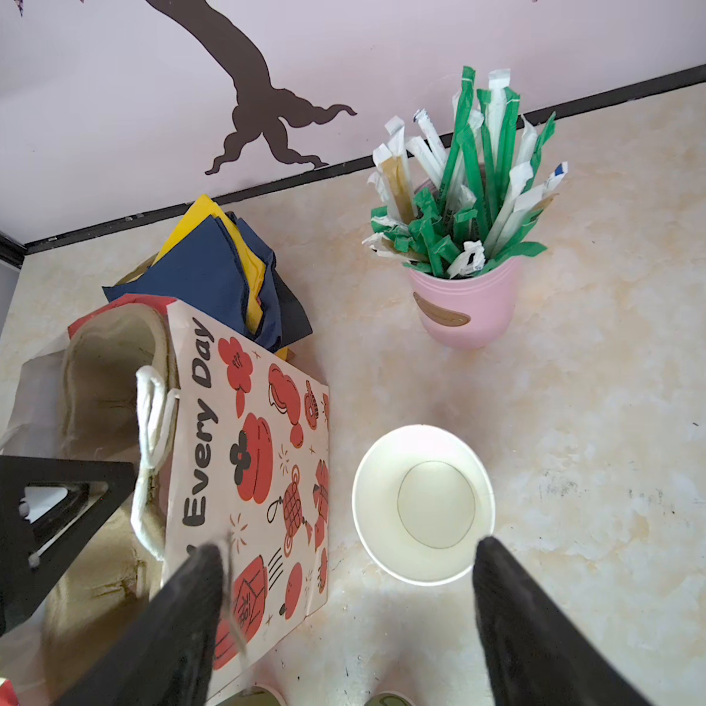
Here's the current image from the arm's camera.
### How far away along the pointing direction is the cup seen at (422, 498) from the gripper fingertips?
approx. 17.1 centimetres

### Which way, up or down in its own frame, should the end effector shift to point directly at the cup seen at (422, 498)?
down

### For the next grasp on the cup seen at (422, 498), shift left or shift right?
right

